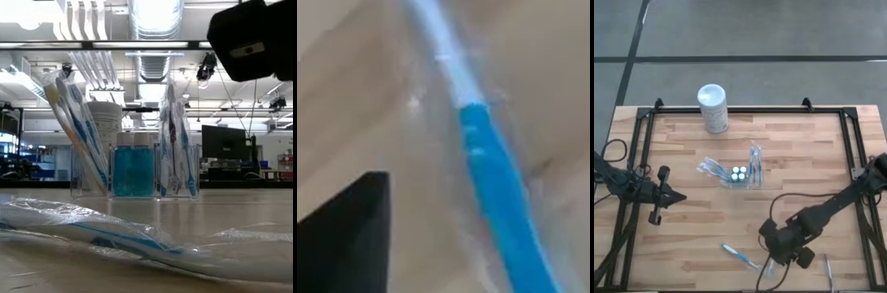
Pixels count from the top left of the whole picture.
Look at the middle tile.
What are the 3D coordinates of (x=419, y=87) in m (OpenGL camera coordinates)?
(-0.006, 0.015, -0.164)

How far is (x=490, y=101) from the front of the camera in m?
0.164

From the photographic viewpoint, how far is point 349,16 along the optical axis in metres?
0.164

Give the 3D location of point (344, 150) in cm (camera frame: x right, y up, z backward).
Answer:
(-2.5, -0.1, -16.5)

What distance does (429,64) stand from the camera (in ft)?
0.535

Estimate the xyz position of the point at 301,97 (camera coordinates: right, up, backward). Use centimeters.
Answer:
(-3.6, 1.3, -16.5)

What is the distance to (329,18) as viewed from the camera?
0.164 m

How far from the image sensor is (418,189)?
0.166 meters

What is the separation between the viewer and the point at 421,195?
6.52 inches

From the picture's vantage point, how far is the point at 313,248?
0.253 ft

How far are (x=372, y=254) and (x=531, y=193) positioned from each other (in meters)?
0.081

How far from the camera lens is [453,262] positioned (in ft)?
0.546

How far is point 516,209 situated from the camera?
161mm
